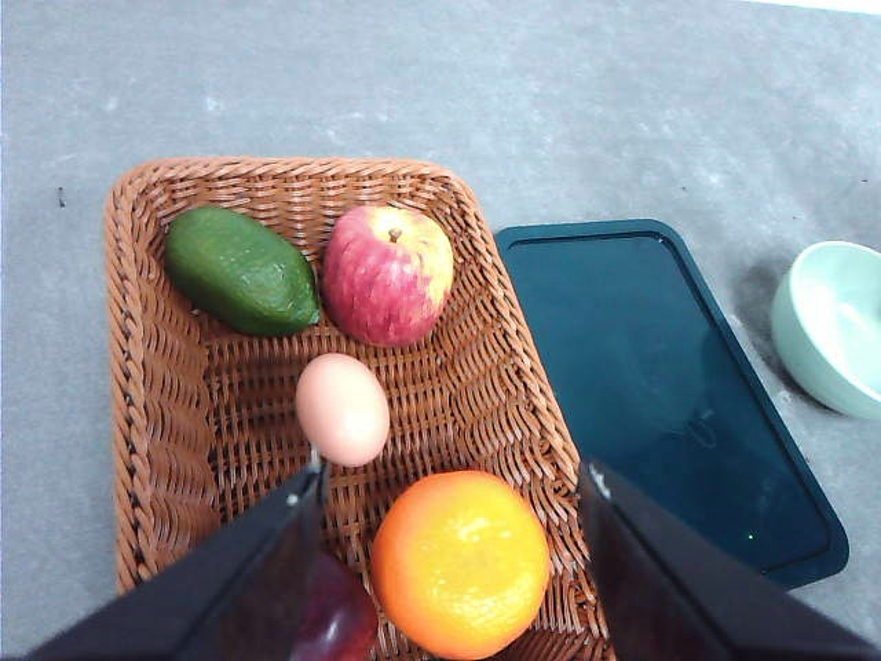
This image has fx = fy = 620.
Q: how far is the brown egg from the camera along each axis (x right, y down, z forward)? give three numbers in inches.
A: [-2.2, 1.3, 11.8]
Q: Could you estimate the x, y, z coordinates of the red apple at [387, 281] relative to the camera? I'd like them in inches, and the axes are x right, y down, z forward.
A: [-1.4, -0.9, 12.3]
